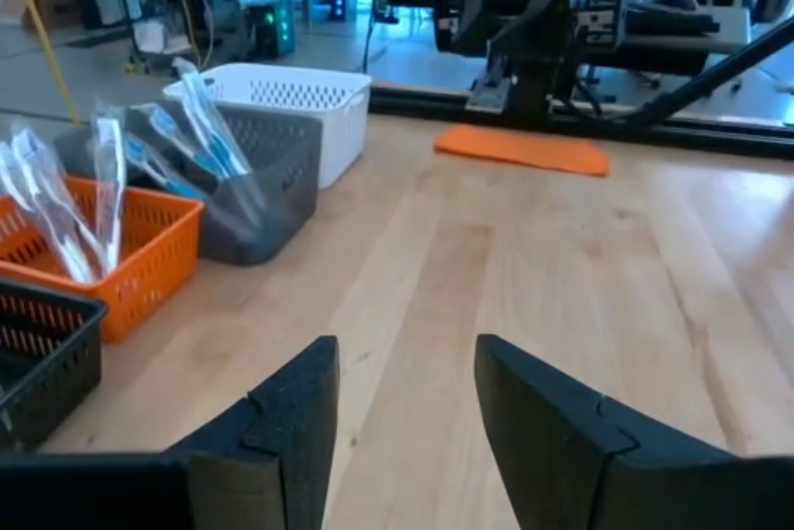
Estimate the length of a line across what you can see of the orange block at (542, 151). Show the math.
Physical size ≈ 20.2 cm
Endpoints: (439, 137), (608, 160)
Size in pixels = √((608 − 439)² + (160 − 137)²) = 171 px
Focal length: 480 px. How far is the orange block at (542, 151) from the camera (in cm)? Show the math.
Depth = focal length × physical size ÷ size in pixels = 480 × 20.2 ÷ 171 = 56.7 cm
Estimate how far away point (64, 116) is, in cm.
330.9
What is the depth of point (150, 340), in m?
0.312
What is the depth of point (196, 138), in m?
0.438
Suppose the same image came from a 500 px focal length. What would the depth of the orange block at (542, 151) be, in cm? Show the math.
Depth = focal length × physical size ÷ size in pixels = 500 × 20.2 ÷ 171 = 59.1 cm
